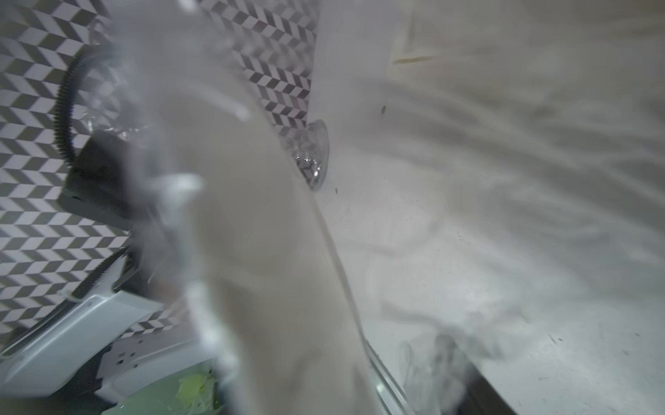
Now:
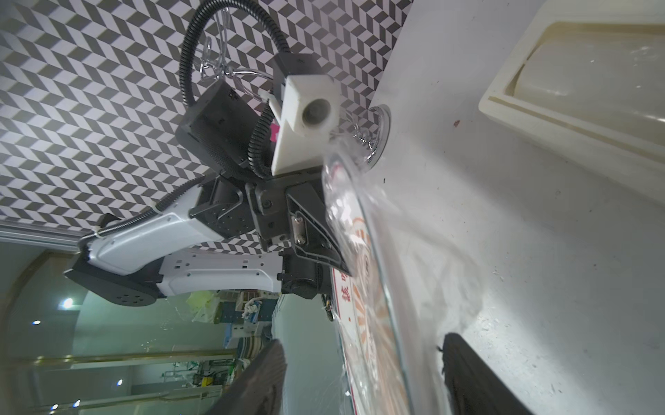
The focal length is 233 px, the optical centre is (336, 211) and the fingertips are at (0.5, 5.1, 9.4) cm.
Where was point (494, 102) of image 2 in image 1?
[400, 63]
